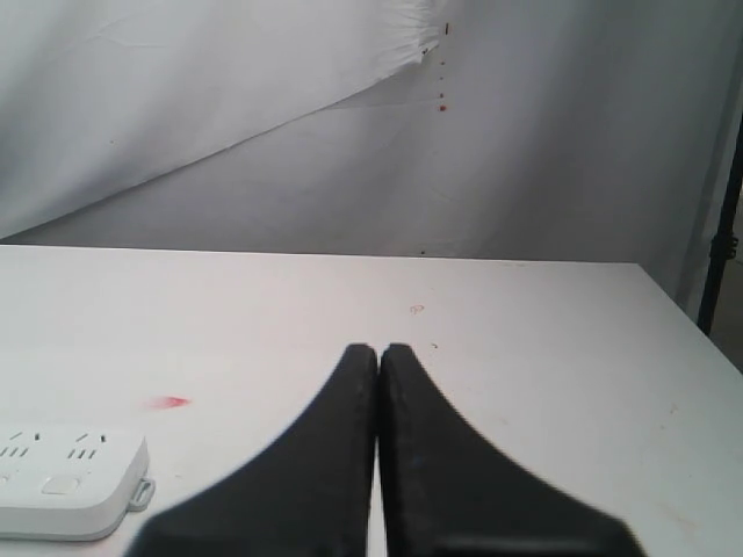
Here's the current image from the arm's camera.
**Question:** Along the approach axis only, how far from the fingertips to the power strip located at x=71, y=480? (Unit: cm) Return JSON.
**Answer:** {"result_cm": 17}

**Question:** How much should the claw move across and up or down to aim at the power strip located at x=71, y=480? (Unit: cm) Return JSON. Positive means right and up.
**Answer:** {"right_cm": -17, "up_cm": -17}

